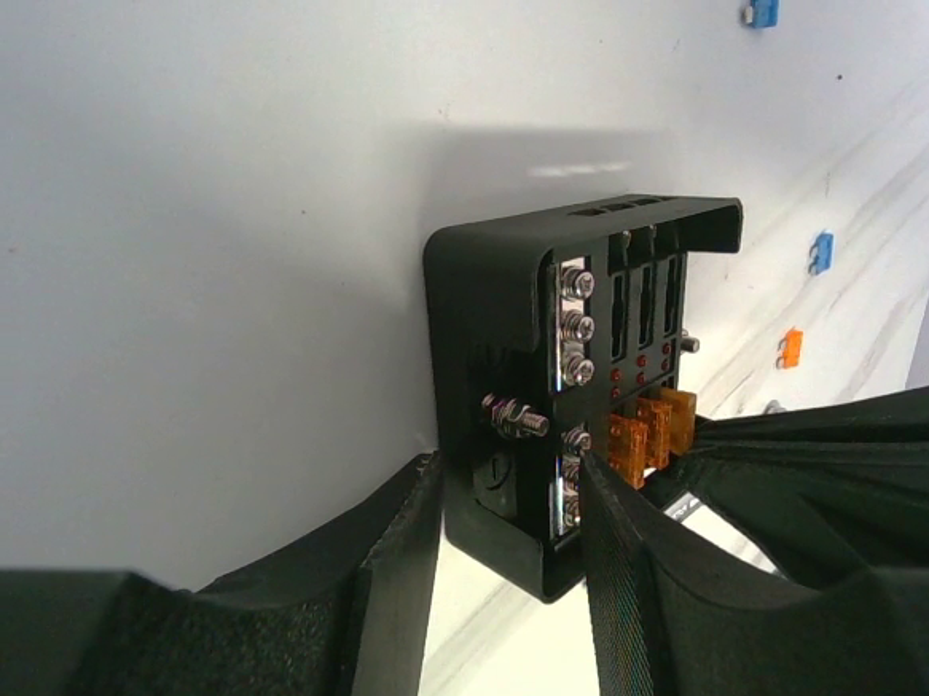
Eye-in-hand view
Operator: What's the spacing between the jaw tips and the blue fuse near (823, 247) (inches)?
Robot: 10 in
